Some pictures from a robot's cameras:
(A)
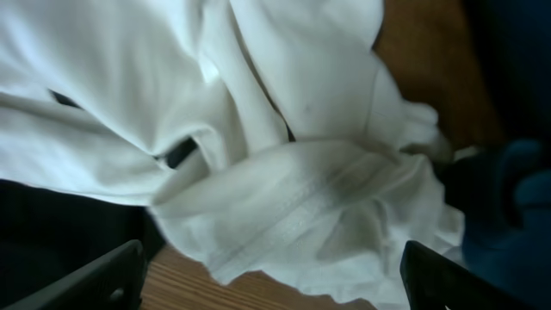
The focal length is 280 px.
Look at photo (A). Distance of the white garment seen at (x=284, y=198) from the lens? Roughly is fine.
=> Depth: 0.13 m.
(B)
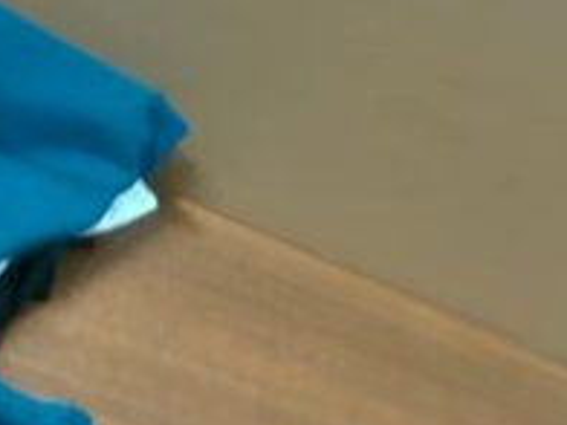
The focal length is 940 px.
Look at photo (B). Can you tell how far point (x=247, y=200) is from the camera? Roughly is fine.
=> The depth is 0.64 m.
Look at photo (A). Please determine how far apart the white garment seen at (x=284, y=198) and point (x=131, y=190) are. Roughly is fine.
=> Around 0.08 m.
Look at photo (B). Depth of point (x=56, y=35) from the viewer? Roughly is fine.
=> The camera is 0.61 m from point (x=56, y=35).
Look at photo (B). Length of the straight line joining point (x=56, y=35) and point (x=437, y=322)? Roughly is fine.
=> The distance is about 0.31 m.
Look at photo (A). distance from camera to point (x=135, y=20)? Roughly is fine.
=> About 0.13 m.
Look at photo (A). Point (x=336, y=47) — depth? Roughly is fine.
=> About 0.14 m.
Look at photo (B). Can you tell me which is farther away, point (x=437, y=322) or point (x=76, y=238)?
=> Probably point (x=437, y=322).
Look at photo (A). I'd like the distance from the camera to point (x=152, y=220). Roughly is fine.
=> It's about 0.19 m away.
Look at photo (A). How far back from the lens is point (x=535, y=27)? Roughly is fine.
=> Approximately 0.14 m.
